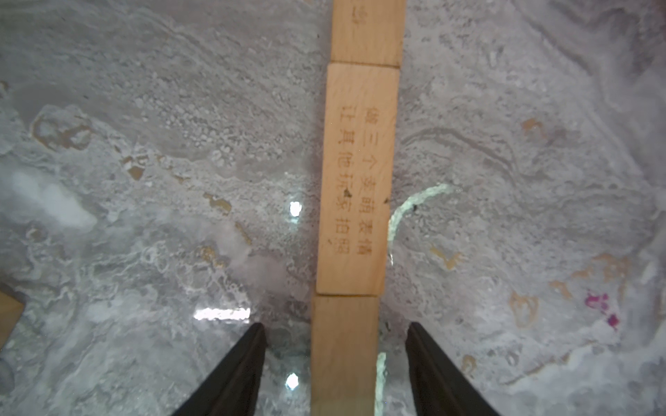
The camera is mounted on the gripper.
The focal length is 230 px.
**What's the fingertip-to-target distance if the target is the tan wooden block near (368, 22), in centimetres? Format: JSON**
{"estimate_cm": 10.9}

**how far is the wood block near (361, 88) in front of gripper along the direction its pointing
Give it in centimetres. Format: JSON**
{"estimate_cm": 2.4}

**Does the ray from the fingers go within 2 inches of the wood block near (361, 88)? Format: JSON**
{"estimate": false}

